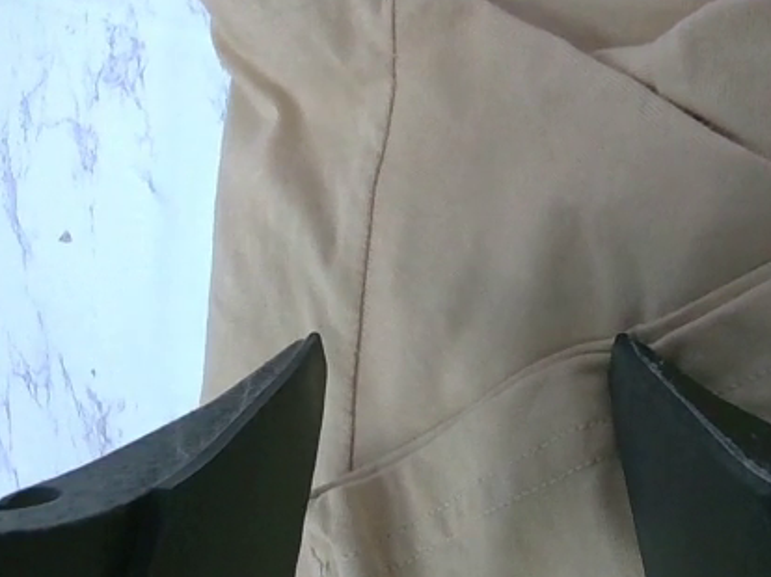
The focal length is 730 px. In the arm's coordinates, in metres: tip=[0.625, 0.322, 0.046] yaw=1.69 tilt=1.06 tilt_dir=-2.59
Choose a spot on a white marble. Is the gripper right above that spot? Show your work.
White marble: pixel (34, 144)
Going straight down, the gripper lands at: (497, 354)
Gap right in the picture ≈ -0.274 m
Gap up in the picture ≈ 0.083 m
Picture right, in the arm's axes = (cos(yaw), sin(yaw)) = (cos(1.69), sin(1.69)) = (-0.119, 0.993)
Picture up, in the arm's axes = (-sin(yaw), cos(yaw)) = (-0.993, -0.119)
Move = gap right × picture right + gap up × picture up = -0.274 × (-0.119, 0.993) + 0.083 × (-0.993, -0.119) = (-0.050, -0.282) m
Goal = tip + move = (0.625, 0.322) + (-0.050, -0.282) = (0.575, 0.040) m
Distance to move = √((-0.050)² + (-0.282)²) = 0.286 m
Lined up (within 0.02 m)? 0.286 ≥ 0.02, so no
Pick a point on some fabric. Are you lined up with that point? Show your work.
Fabric: pixel (501, 218)
Going straight down, the gripper lands at: (497, 354)
Gap right in the picture ≈ 0.001 m
Gap up in the picture ≈ 0.029 m
Picture right, in the arm's axes = (cos(yaw), sin(yaw)) = (cos(1.69), sin(1.69)) = (-0.119, 0.993)
Picture up, in the arm's axes = (-sin(yaw), cos(yaw)) = (-0.993, -0.119)
Move = gap right × picture right + gap up × picture up = 0.001 × (-0.119, 0.993) + 0.029 × (-0.993, -0.119) = (-0.029, -0.002) m
Goal = tip + move = (0.625, 0.322) + (-0.029, -0.002) = (0.596, 0.320) m
Distance to move = √((-0.029)² + (-0.002)²) = 0.029 m
Lined up (within 0.02 m)? 0.029 ≥ 0.02, so no
